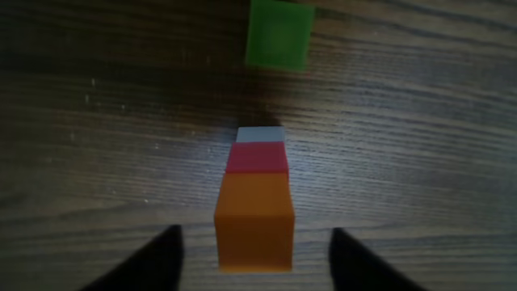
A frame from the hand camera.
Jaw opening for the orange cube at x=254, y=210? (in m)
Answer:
0.026
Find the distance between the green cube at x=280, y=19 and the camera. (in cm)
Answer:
10.6
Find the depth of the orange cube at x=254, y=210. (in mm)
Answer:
87
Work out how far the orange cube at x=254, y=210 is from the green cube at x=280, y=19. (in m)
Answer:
0.076
